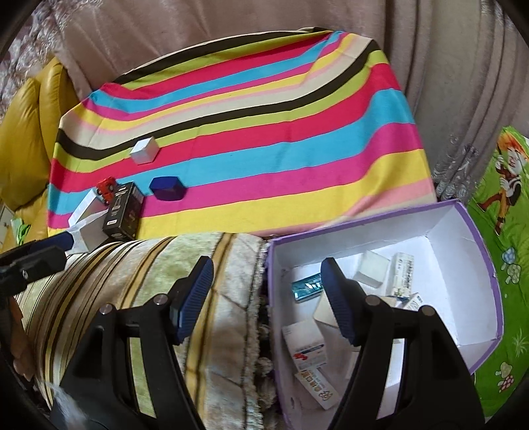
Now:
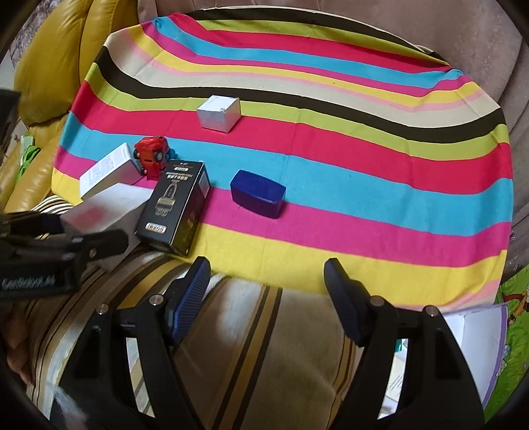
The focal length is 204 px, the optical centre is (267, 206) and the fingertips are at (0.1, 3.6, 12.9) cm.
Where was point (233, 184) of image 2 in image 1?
[151, 187]
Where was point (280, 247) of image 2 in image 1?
[184, 214]
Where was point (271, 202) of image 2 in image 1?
[170, 188]
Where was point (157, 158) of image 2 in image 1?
[110, 189]
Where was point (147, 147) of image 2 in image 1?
[102, 184]
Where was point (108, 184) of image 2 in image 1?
[85, 216]
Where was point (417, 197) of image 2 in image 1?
[294, 147]
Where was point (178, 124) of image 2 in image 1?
[123, 169]
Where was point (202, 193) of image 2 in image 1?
[137, 200]
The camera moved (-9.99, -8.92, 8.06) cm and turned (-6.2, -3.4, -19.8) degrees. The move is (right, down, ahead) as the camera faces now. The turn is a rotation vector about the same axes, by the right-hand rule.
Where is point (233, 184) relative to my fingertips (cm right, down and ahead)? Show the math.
Match in image 1: (151, 187)
Lens distortion: too large to triangulate
Estimated depth ≈ 18.2 cm
Right of the camera = (x - centre x) × depth / focal length = (233 - 267) × 18.2 / 204 = -3.0 cm
Down from the camera = (y - centre y) × depth / focal length = (184 - 206) × 18.2 / 204 = -2.0 cm
From the fingertips = (right, down, depth) - fingertips = (-3.0, -2.0, 18.2) - (0.1, 3.6, 12.9) = (-3.1, -5.6, 5.3) cm
Would closing now pinch that exact spot? no
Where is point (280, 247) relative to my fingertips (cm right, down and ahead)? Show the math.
Match in image 1: (184, 214)
Lens distortion: small
With the camera's turn undone = (184, 214) rotated by (6.2, 3.4, 19.8) degrees = (203, 166)
Disparity in y = 166 - 247 = -81 px
Pixels from centre = 166 - 206 = -40 px
Depth = (focal length × move down - pixels from centre × move ahead) / disparity = (204 × (-8.92) - (-40) × 8.06) / (-81) = (-1819.68 - (-322.4)) / (-81) = -1497.28 / (-81) = 18.5 cm
Right of the camera = (x - centre x) × depth / focal length = (280 - 267) × 18.5 / 204 = 1.2 cm
Down from the camera = (y - centre y) × depth / focal length = (247 - 206) × 18.5 / 204 = 3.7 cm
From the fingertips = (right, down, depth) - fingertips = (1.2, 3.7, 18.5) - (0.1, 3.6, 12.9) = (1.1, 0.1, 5.6) cm
Would closing now pinch that exact spot? no
